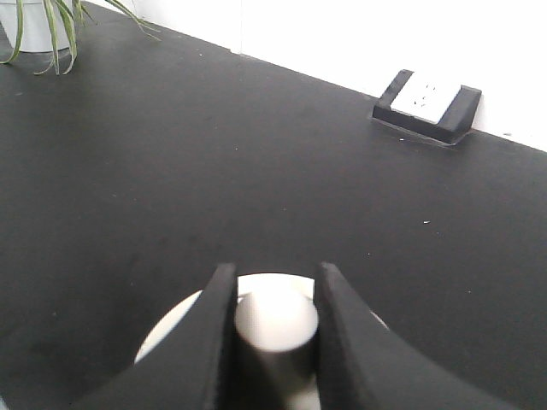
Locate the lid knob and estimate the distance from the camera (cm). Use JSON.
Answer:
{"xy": [276, 320], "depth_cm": 10.8}

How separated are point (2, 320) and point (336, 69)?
725 mm

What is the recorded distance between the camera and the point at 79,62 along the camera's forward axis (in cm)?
92.7

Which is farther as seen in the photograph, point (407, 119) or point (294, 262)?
point (407, 119)

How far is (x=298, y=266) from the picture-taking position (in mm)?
445

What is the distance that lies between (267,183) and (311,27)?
17.98 inches

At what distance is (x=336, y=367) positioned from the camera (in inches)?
3.53

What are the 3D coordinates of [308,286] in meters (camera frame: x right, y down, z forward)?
(0.012, 0.033, 0.145)

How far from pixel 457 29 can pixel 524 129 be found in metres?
0.195

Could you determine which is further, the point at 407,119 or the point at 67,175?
the point at 407,119

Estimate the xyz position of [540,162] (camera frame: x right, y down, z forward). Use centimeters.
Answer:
(40.7, -4.4, 64.5)

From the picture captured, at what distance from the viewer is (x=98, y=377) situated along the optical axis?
33.6cm

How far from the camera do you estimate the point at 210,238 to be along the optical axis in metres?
0.476

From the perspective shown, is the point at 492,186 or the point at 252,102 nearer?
the point at 492,186

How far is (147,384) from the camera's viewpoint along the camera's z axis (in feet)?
0.210

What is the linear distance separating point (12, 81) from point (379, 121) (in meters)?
0.708

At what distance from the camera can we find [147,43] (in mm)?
1055

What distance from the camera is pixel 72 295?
403 millimetres
